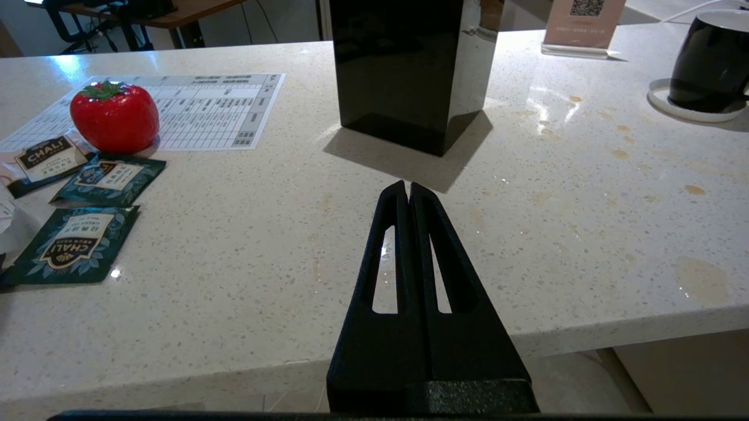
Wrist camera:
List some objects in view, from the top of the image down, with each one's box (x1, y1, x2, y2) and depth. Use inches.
- black box: [331, 0, 503, 156]; 14.5 in
- black mug: [669, 10, 749, 113]; 17.6 in
- white printed paper: [0, 74, 285, 152]; 19.5 in
- white coaster: [647, 78, 747, 123]; 19.9 in
- red tomato: [70, 81, 159, 154]; 15.3 in
- green tea bag packet: [0, 131, 95, 198]; 16.1 in
- green tea bag packet: [50, 154, 166, 207]; 14.8 in
- green tea bag packet: [4, 206, 139, 285]; 12.7 in

